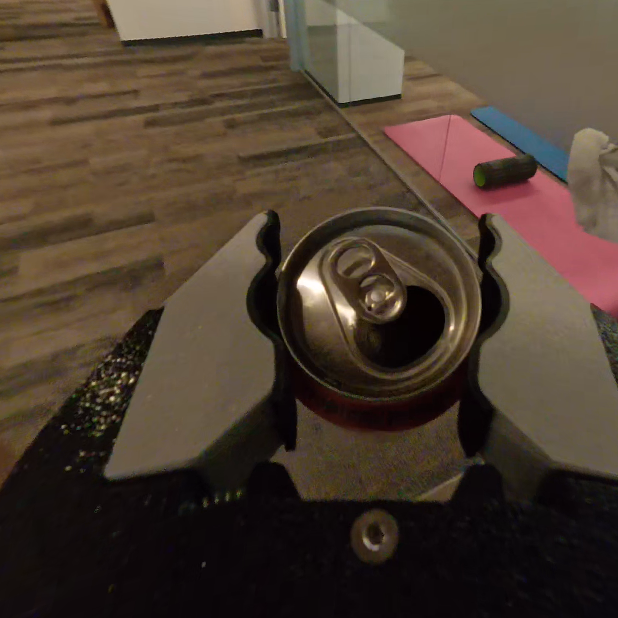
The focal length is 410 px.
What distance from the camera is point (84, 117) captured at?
2.850 metres

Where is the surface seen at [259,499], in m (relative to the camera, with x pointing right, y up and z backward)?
(-0.006, -0.026, -0.062)

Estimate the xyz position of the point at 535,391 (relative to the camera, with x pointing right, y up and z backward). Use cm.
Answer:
(4.1, -1.5, -6.9)

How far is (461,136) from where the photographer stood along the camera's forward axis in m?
2.398

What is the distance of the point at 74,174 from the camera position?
94.32 inches

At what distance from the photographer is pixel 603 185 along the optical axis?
264 millimetres

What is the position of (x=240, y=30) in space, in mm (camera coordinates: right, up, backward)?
(-656, 2782, -3889)

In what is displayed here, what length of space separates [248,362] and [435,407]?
0.168 feet

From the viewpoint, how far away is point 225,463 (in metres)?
0.071

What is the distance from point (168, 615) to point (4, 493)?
0.112ft

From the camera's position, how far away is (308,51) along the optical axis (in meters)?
3.035

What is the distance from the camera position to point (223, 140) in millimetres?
2562

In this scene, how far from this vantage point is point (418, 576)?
0.049 metres

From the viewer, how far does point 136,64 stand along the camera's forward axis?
350.0 centimetres
